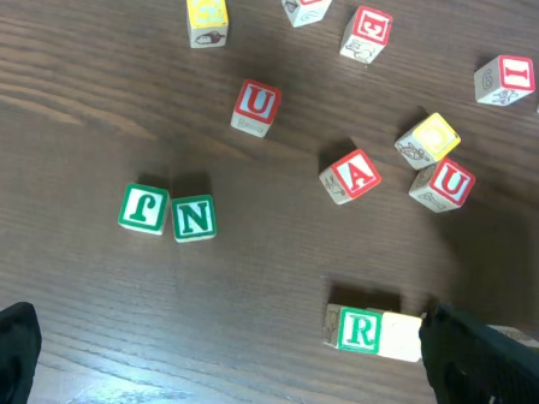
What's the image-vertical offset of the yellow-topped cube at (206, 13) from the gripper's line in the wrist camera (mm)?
Up by 60 millimetres
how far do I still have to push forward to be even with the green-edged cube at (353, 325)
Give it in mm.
Roughly 129 millimetres
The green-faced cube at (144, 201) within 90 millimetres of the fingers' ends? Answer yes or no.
No
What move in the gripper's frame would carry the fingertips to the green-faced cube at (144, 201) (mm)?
Left by 56 millimetres, down by 56 millimetres and forward by 170 millimetres
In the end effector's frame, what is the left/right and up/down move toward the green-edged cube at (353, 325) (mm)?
Right by 88 millimetres and down by 131 millimetres
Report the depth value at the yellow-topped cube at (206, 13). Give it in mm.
Roughly 306 millimetres
